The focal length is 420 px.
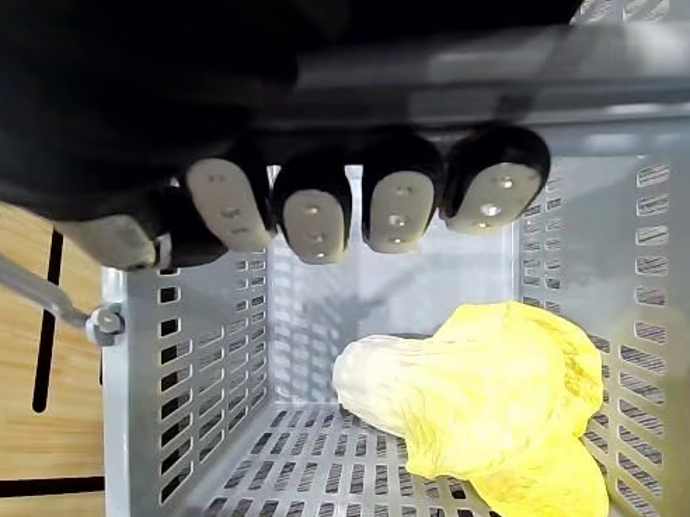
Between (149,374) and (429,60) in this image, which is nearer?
(429,60)

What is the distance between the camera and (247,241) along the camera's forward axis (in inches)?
3.78

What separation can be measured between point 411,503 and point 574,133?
0.223 meters

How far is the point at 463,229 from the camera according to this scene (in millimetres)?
93

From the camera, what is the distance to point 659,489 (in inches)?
7.78

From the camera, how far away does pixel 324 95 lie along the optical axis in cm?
6.9

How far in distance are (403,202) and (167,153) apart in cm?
4.3

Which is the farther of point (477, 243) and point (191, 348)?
point (477, 243)

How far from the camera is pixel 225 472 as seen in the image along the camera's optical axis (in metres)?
0.245

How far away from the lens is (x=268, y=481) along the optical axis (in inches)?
9.65

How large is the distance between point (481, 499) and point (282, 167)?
0.231 metres

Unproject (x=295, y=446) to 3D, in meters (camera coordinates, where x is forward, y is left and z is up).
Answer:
(0.282, 0.034, -0.127)

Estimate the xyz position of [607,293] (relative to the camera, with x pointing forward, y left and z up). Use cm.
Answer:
(24.3, -14.2, -1.9)

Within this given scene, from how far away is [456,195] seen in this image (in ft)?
0.280

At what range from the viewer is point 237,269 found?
29.8 centimetres

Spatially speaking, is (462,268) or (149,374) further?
(462,268)

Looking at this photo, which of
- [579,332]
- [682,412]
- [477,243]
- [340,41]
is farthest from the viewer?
[477,243]

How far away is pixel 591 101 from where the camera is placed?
0.070 meters

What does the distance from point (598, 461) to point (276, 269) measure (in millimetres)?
263

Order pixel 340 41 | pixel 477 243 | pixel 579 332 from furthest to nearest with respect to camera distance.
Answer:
pixel 477 243
pixel 579 332
pixel 340 41

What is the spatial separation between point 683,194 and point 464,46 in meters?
0.165

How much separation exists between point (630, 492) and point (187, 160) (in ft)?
0.843

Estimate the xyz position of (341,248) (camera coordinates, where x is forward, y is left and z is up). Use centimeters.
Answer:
(9.4, 0.1, 0.2)
